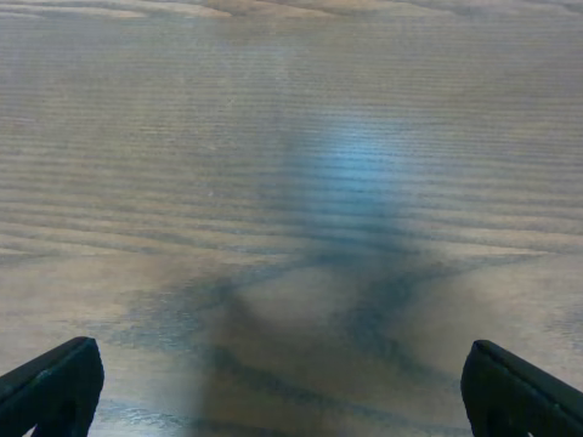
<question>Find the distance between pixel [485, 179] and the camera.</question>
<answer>8.8 inches</answer>
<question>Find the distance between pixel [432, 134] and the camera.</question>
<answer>9.3 inches</answer>
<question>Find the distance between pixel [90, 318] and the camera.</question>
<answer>7.3 inches</answer>
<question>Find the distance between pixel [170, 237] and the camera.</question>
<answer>8.1 inches</answer>
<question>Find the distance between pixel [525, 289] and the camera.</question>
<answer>7.7 inches</answer>
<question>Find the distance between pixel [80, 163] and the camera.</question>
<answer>8.8 inches</answer>
